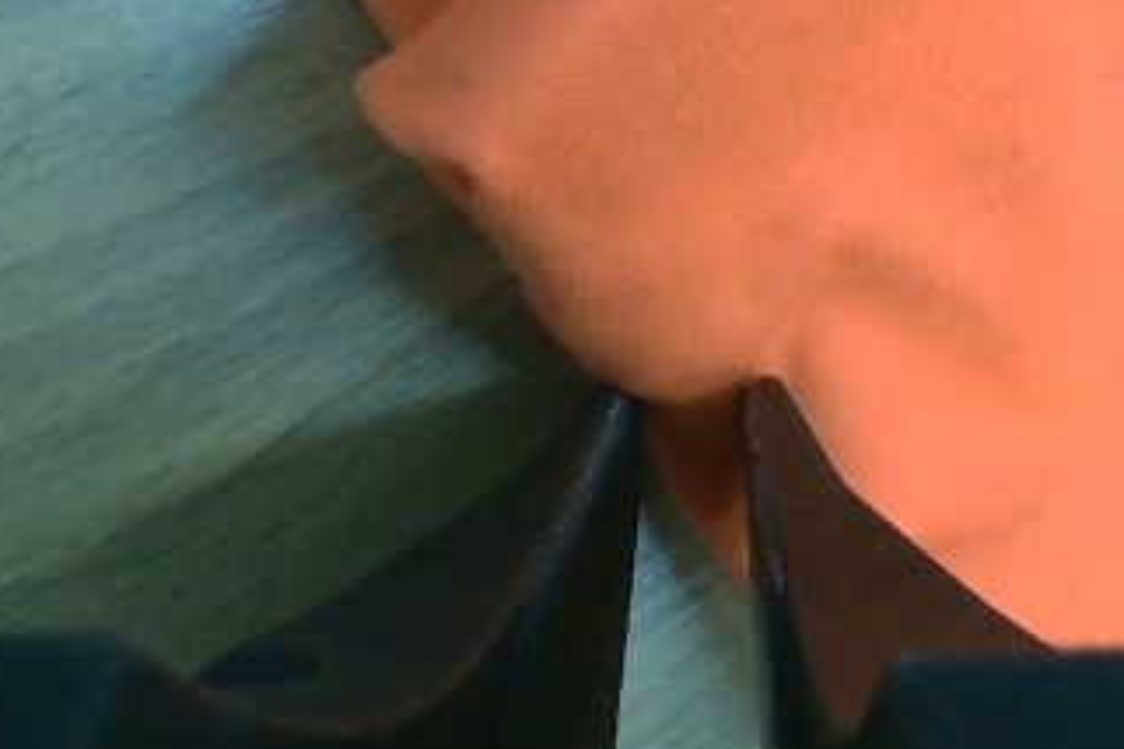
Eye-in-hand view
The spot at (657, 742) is 0 in above the tabletop.
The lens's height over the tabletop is 5 in.
